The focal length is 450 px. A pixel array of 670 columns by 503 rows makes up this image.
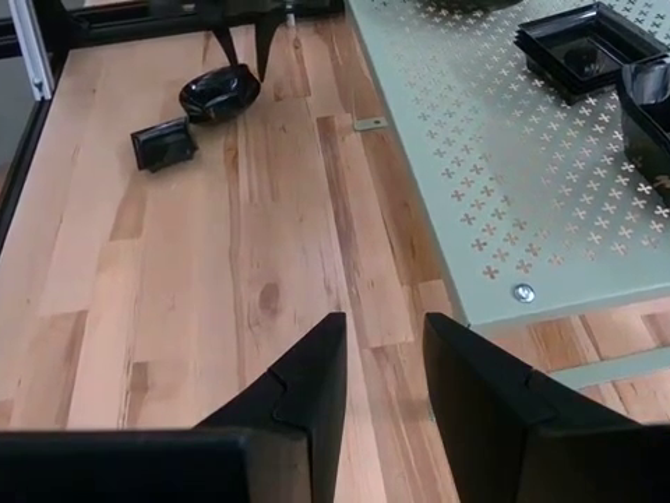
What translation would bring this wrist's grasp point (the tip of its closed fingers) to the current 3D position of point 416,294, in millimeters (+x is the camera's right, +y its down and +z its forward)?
(54, 17, 265)

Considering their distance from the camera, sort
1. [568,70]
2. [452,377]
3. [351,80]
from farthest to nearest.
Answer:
[351,80] > [568,70] > [452,377]

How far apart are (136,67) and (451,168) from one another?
515mm

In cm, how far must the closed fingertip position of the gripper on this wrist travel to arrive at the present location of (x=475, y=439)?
3.9

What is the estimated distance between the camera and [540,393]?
6.4 cm

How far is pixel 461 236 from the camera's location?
219mm

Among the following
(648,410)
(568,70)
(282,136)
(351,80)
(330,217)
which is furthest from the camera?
(351,80)

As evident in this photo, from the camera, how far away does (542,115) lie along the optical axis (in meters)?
0.26

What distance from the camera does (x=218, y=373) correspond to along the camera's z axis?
0.35 meters

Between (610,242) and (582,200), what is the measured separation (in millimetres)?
27

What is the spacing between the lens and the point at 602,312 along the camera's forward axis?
13.79 inches

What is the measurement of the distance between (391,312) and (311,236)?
104mm

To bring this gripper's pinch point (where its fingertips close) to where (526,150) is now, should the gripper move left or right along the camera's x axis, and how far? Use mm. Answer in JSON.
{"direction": "right", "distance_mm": 94}

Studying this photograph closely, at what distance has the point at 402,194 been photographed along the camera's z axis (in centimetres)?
43.6

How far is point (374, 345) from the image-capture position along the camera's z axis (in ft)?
1.15

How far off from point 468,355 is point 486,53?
0.28 metres

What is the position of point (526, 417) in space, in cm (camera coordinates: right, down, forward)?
(2.5, 2.2, 5.8)

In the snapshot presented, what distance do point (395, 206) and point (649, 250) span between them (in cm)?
24.4

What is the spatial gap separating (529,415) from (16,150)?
61.1cm

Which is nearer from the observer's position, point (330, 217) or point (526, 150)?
point (526, 150)

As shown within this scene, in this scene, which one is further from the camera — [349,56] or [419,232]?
[349,56]

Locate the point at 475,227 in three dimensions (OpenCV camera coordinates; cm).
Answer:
(7.0, -1.2, 22.2)

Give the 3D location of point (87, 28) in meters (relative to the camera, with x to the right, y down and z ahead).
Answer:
(-0.342, -0.307, 0.626)

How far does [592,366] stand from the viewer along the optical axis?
326 mm

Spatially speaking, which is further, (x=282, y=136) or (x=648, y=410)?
(x=282, y=136)

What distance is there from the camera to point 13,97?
57.7cm

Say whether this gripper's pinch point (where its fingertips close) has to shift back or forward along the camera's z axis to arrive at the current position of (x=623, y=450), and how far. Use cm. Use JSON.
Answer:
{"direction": "back", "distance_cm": 7.0}
